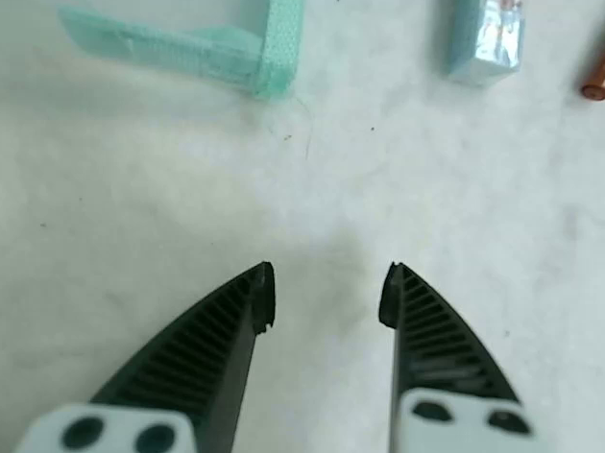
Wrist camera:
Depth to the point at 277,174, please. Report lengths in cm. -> 17.0 centimetres
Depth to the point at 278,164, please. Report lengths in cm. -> 17.0 centimetres
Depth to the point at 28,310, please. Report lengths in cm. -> 15.7 centimetres
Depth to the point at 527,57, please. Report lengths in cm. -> 19.1 centimetres
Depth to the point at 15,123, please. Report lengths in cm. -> 15.9 centimetres
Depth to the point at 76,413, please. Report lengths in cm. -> 7.7 centimetres
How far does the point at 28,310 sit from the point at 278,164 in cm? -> 10.5 centimetres
